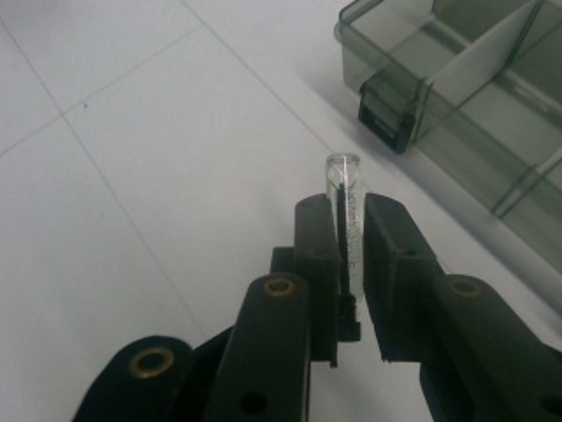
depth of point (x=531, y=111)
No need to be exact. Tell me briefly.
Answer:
The depth is 17 centimetres.
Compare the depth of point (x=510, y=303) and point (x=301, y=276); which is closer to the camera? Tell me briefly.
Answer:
That's point (x=301, y=276).
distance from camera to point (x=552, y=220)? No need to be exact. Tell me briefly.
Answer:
Estimated at 12 centimetres.
